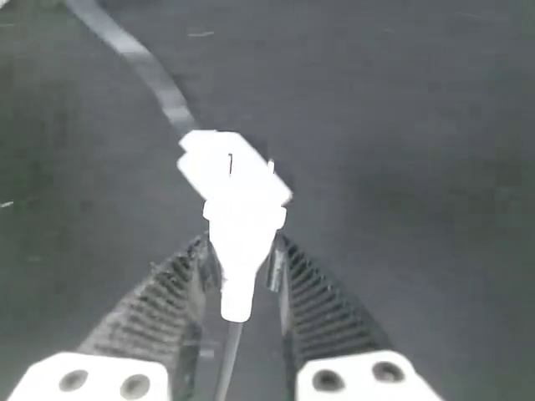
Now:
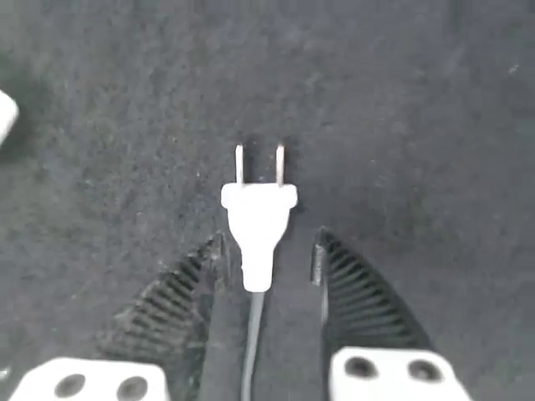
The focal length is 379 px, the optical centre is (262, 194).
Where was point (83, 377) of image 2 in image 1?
on the gripper
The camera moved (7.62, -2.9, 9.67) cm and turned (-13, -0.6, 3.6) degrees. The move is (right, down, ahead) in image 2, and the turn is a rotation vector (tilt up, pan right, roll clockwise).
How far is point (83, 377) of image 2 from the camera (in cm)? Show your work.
Match in image 1: it moves with the camera, so can't triangulate
Depth by eye ≈ 7.4 cm
